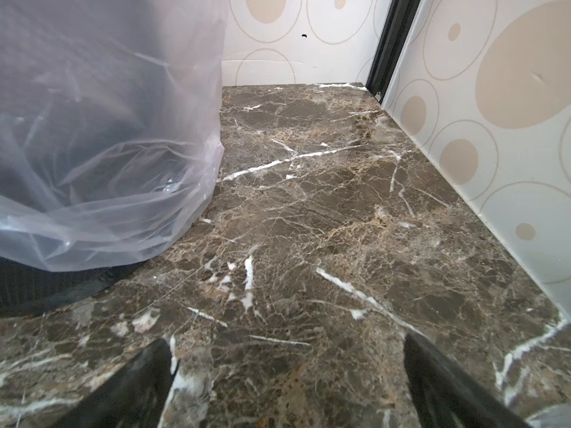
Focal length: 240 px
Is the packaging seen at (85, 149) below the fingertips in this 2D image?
no
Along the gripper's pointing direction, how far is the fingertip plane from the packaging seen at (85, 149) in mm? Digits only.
32
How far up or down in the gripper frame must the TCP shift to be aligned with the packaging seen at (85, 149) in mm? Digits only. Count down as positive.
-66
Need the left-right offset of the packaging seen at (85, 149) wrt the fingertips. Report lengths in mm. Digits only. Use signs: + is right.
-81
